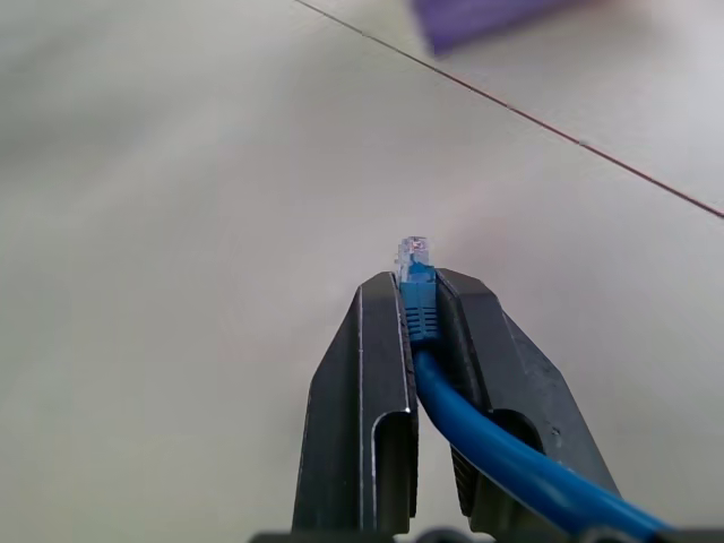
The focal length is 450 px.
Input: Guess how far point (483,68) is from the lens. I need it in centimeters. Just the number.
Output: 21.2
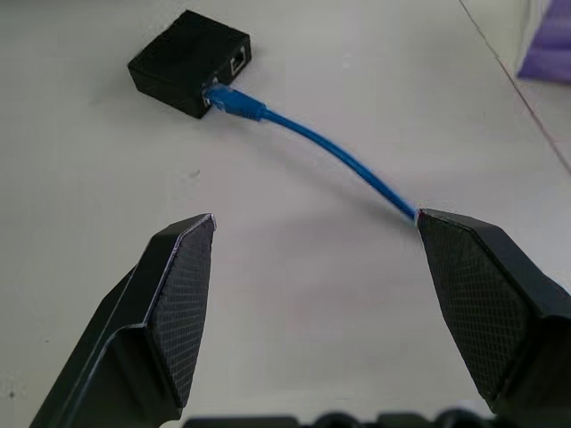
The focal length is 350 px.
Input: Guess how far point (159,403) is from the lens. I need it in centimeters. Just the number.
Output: 6.6
